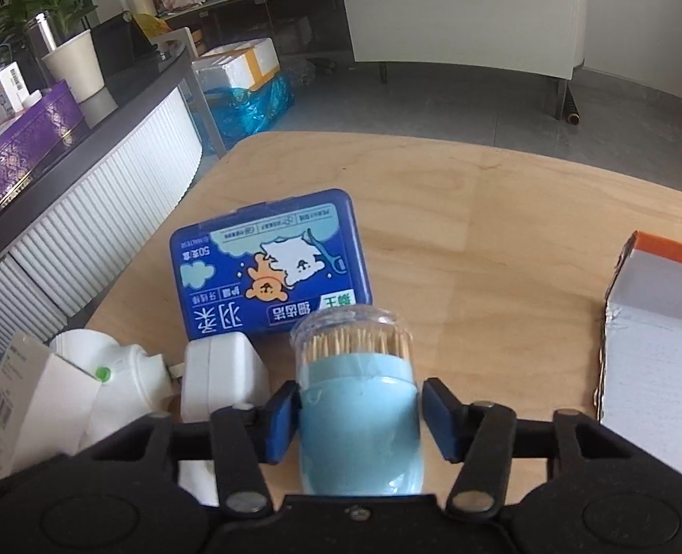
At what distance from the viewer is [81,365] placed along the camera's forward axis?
14.1 centimetres

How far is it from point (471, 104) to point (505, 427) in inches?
46.58

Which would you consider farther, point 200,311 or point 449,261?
point 449,261

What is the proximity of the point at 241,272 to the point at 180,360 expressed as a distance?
69mm

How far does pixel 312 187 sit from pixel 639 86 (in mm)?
1442

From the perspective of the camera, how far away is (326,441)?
0.104 metres

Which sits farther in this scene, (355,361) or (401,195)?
(401,195)

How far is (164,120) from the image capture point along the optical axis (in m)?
0.509

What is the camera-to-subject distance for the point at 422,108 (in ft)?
3.518

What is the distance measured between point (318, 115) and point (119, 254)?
849 mm

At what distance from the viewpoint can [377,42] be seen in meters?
0.888

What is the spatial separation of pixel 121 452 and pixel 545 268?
20.1 cm

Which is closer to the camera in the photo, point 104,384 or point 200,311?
point 104,384

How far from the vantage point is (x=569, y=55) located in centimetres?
70.7

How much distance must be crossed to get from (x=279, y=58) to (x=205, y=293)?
1.243 m

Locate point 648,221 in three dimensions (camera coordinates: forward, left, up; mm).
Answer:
(192, -199, 39)

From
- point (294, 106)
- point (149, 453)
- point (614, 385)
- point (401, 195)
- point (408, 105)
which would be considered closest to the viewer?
point (149, 453)

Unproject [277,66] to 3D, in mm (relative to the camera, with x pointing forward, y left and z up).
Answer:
(1099, 208, 672)

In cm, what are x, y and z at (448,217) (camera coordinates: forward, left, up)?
(22.4, -6.3, 3.6)

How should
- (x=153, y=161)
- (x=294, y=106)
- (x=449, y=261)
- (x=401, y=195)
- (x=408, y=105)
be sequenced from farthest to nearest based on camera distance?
(x=294, y=106) → (x=408, y=105) → (x=153, y=161) → (x=401, y=195) → (x=449, y=261)

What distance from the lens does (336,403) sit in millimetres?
108

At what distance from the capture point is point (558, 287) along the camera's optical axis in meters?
0.177

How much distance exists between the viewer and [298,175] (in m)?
0.281
